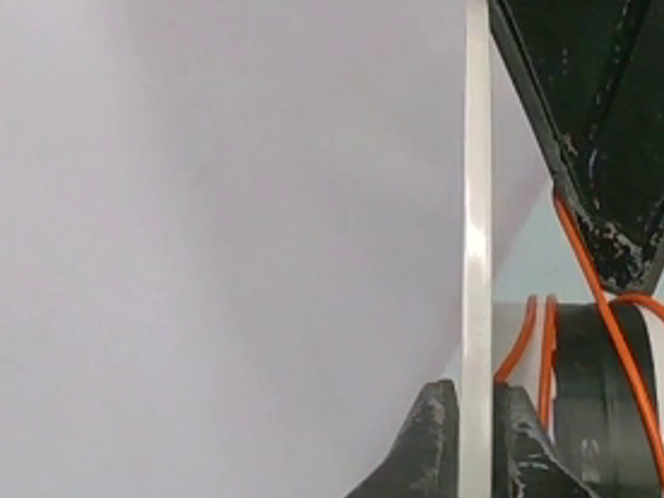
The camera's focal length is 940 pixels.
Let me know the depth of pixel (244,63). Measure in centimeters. ~65.4 cm
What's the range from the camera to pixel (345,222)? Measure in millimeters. ~684 mm
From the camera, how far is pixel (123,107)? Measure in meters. ~0.625 m
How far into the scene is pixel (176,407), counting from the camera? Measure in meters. ~0.640 m
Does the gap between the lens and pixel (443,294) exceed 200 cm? no
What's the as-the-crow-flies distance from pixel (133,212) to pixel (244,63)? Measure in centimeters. ~12.4 cm
